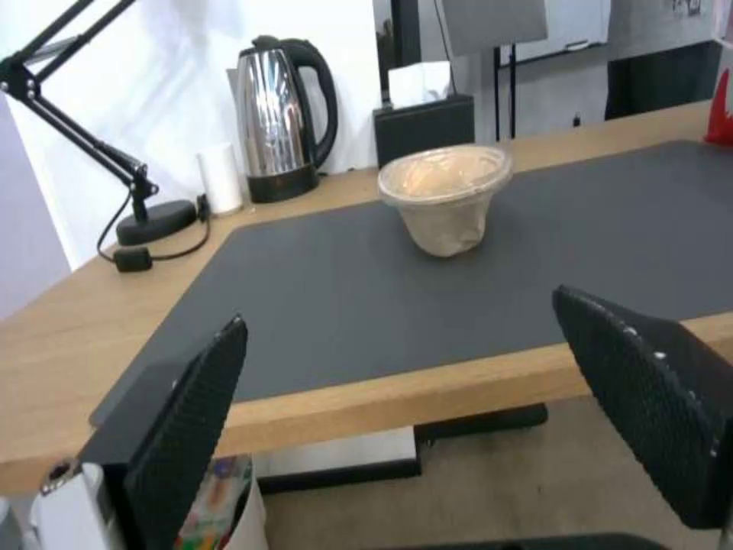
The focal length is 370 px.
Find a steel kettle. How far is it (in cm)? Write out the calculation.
Pixel: (283, 157)
Opposite edges: (238, 122), (337, 111)
Size in the image = √((337 - 238)² + (122 - 111)²) = 100 px
True size ≈ 19.8 cm
Distance from the camera = focal length · true size / size in the image = 370 · 19.8 / 100 = 73.3 cm
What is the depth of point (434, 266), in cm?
39.9
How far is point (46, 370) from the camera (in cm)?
37.1
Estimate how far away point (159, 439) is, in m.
0.075
